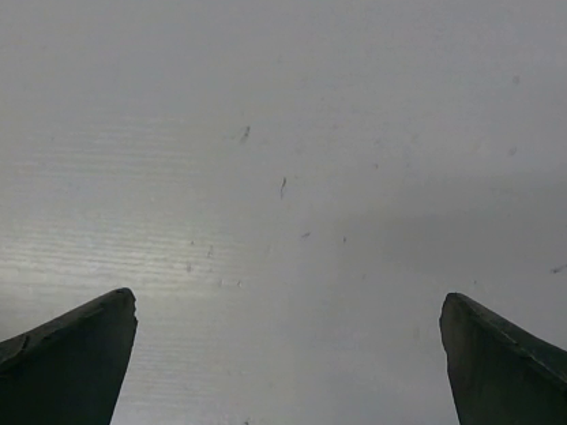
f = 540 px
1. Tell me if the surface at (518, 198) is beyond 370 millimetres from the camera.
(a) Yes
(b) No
(b)
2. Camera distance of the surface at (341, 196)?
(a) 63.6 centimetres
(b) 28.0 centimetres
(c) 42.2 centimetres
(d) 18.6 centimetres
(b)
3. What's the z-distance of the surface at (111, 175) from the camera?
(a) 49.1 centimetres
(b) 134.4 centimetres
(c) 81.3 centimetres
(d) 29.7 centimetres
(d)
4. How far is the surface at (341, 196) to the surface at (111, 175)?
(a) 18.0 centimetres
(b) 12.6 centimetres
(b)
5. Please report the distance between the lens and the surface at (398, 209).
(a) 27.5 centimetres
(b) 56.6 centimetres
(a)
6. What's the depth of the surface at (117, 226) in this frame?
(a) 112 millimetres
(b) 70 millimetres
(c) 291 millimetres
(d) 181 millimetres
(c)
